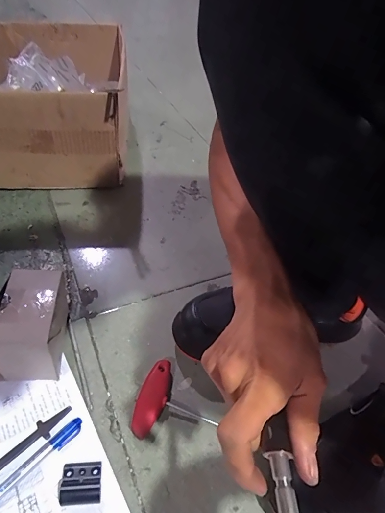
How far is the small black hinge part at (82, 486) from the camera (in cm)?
35.8
